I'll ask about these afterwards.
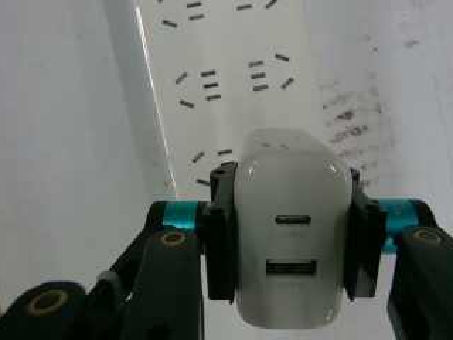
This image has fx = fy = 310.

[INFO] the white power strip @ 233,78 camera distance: 160 millimetres
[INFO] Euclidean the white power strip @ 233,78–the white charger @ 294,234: 103 millimetres
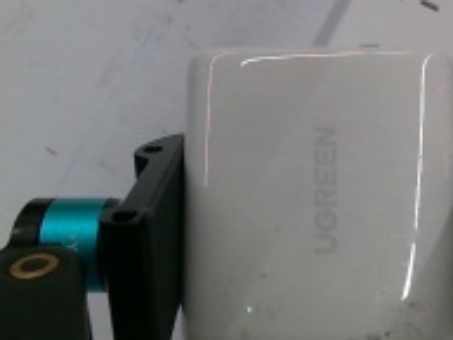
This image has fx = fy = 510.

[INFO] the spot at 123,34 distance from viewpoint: 248 millimetres
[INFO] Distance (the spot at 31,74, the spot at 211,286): 191 millimetres
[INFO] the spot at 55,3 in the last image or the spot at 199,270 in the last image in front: the spot at 199,270 in the last image
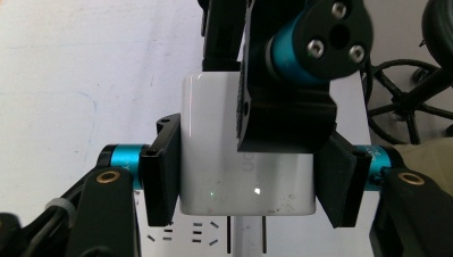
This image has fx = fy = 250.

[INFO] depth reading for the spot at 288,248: 221 millimetres
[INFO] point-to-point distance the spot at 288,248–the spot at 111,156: 197 millimetres
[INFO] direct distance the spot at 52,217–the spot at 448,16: 728 millimetres
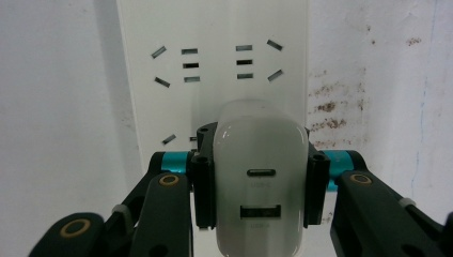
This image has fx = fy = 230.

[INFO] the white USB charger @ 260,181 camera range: 77 millimetres
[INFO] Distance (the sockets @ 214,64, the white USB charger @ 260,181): 59 millimetres
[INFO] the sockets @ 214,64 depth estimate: 108 millimetres
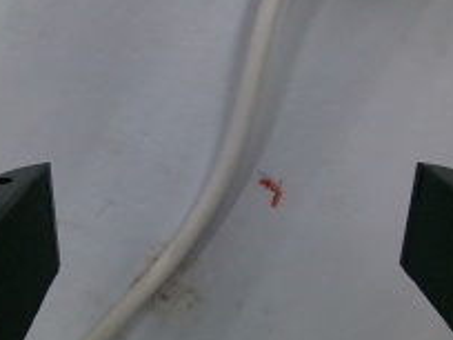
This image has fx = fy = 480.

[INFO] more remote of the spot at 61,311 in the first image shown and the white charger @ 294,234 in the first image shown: the white charger @ 294,234 in the first image shown
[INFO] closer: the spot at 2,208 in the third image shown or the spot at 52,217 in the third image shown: the spot at 52,217 in the third image shown
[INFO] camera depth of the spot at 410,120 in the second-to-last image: 144 millimetres
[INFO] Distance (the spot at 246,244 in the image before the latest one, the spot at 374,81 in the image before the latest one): 121 millimetres
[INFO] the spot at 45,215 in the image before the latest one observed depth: 158 millimetres
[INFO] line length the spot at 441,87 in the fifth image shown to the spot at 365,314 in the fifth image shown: 86 millimetres
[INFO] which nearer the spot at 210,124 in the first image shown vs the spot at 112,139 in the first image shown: the spot at 210,124 in the first image shown
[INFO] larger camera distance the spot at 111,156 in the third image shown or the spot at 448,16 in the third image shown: the spot at 448,16 in the third image shown
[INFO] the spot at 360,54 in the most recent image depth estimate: 172 millimetres
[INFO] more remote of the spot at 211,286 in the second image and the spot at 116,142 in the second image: the spot at 116,142 in the second image
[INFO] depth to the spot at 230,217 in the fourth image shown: 80 millimetres
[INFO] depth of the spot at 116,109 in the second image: 241 millimetres
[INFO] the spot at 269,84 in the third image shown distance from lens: 73 millimetres
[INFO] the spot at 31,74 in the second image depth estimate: 248 millimetres
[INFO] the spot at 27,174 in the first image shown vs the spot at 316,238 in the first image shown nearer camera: the spot at 316,238 in the first image shown
